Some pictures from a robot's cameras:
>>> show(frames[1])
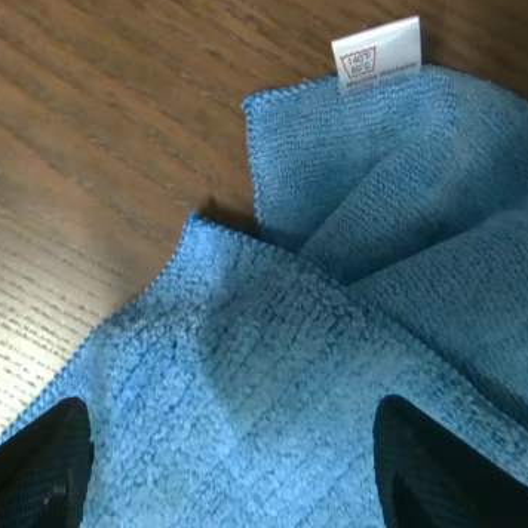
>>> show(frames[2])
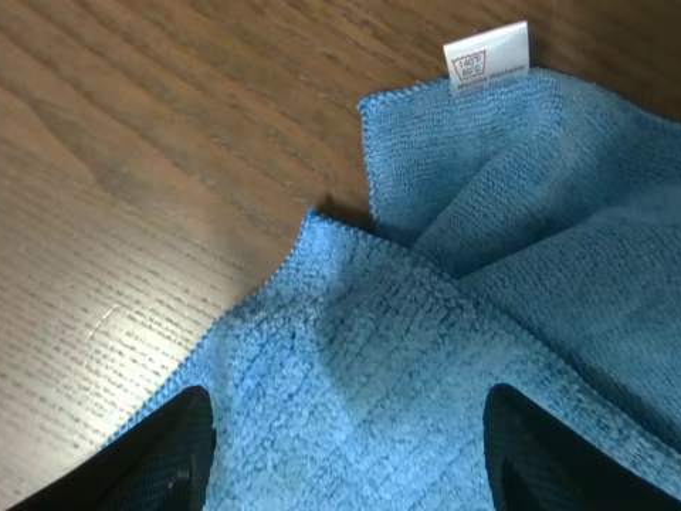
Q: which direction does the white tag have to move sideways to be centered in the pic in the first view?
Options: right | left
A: left
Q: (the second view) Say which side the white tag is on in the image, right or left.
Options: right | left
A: right
